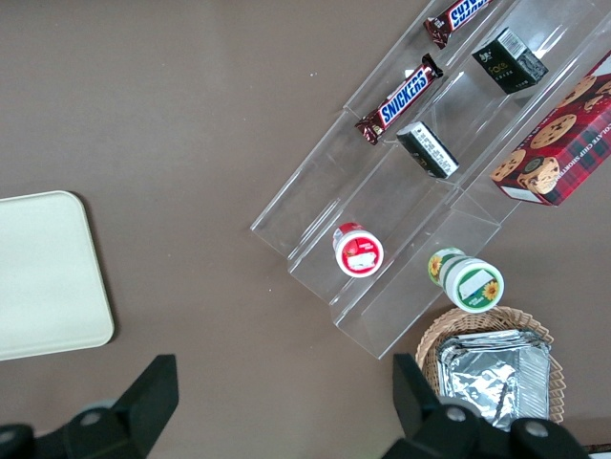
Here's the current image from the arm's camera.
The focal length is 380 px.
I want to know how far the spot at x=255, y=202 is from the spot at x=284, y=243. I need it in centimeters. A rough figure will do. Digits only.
8

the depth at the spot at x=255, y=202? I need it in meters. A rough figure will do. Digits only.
0.60

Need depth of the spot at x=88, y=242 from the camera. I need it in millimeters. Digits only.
604

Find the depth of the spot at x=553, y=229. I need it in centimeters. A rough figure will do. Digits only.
63

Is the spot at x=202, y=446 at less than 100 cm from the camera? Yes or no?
yes

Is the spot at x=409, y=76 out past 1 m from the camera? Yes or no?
no

